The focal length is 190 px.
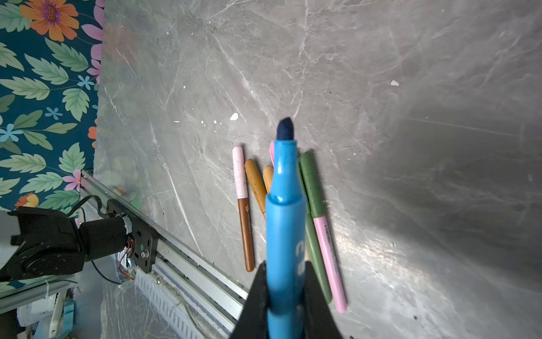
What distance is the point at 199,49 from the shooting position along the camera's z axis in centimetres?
27.9

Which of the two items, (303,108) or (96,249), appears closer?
(303,108)

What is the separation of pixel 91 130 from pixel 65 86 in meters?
0.111

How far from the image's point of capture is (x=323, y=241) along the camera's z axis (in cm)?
17.3

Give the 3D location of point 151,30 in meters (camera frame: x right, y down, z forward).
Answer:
(-0.246, -0.231, 0.349)

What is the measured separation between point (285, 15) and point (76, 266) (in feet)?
1.448

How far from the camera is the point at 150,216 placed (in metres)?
0.349

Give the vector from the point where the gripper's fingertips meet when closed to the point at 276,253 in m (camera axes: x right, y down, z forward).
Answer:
(-0.001, -0.021, -0.028)

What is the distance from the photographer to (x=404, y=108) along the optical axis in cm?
15.1

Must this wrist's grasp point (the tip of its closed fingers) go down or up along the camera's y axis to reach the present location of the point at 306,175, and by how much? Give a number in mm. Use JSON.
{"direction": "up", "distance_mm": 40}

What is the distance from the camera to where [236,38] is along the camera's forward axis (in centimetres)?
24.1

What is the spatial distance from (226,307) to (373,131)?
26.6 centimetres

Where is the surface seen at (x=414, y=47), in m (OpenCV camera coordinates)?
(0.101, -0.085, 0.148)

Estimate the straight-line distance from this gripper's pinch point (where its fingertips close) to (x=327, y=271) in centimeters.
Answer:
9.8

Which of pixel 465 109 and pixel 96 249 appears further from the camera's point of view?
pixel 96 249

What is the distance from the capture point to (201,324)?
0.866 feet

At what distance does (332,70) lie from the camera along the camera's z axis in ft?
0.590

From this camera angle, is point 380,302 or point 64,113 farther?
point 64,113

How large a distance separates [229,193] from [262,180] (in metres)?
0.057

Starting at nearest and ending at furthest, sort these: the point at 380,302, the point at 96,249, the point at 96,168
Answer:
the point at 380,302 < the point at 96,249 < the point at 96,168

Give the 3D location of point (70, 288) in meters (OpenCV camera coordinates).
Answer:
(-0.627, 0.341, 0.556)

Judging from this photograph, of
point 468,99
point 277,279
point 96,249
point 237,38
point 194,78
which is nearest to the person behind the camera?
point 277,279

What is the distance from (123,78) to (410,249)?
56.6 centimetres

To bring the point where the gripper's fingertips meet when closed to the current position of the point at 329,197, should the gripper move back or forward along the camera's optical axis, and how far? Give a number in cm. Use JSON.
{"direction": "forward", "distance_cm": 8.7}

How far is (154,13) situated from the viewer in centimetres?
34.4

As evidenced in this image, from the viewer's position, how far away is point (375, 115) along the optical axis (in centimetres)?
16.2

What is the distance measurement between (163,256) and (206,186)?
6.71 inches
